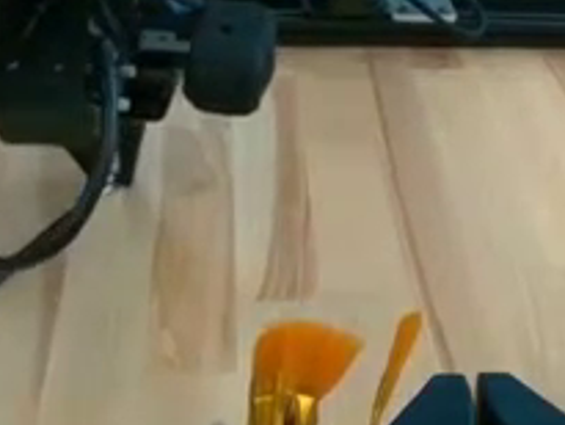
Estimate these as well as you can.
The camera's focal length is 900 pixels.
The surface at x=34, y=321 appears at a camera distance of 451 millimeters.
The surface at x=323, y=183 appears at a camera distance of 544 millimeters.
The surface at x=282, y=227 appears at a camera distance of 512 millimeters.
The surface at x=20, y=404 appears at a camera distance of 409 millimeters.
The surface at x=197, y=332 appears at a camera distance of 445 millimeters.
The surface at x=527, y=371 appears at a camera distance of 421 millimeters.
